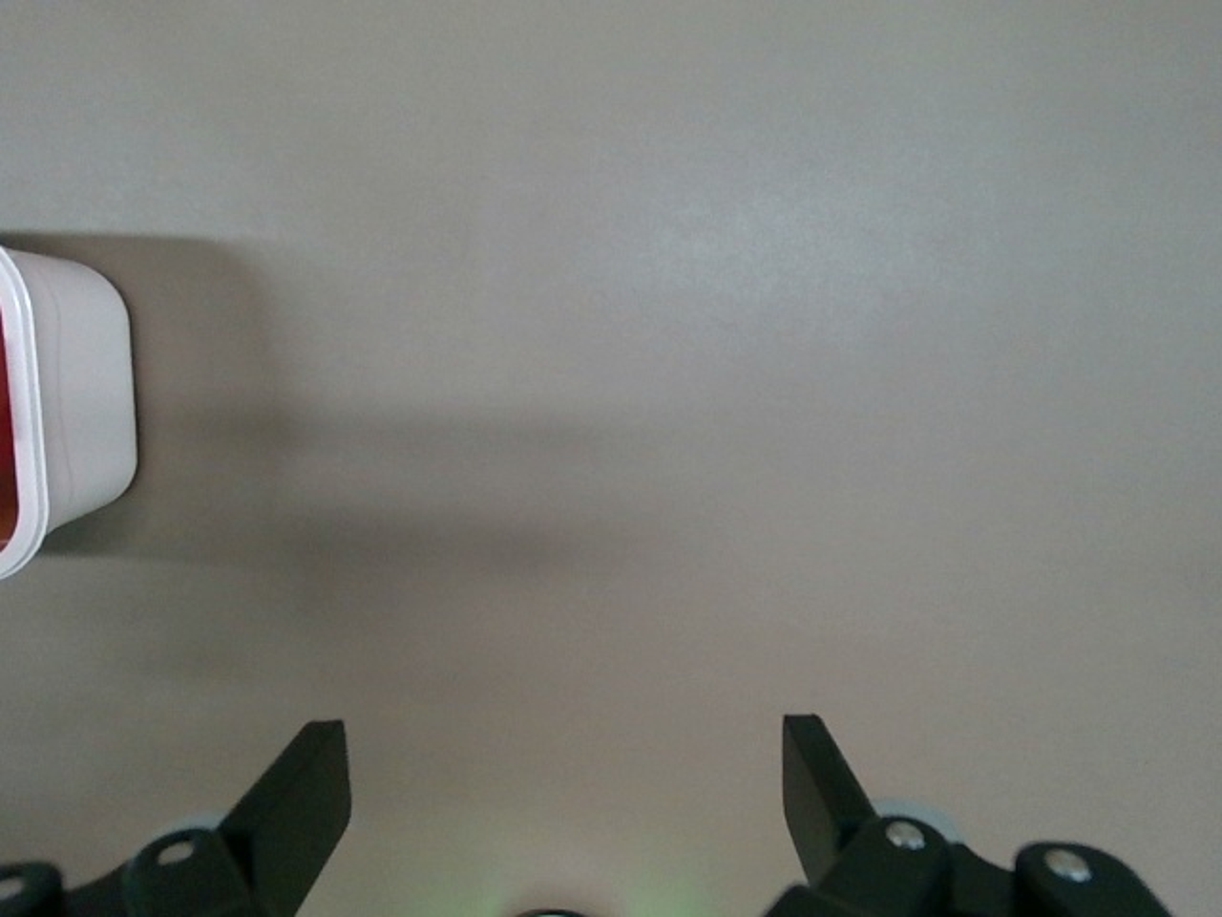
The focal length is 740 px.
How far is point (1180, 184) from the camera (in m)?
0.535
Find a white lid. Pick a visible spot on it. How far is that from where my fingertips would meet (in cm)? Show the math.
Where the fingertips would meet: pixel (567, 730), depth: about 16.4 cm
White lid: pixel (23, 545), depth: about 46.9 cm
Forward = object depth - fingertip depth = 46.9 - 16.4 = 30.5 cm
Right of the fingertips: about -36.8 cm
Down from the fingertips: about -0.6 cm
Straight-line distance = sqrt(forward^2 + right^2 + down^2) = sqrt(30.5^2 + (-36.8)^2 + (-0.6)^2) = 47.8 cm
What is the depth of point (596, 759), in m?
0.644
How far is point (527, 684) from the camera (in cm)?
63.3
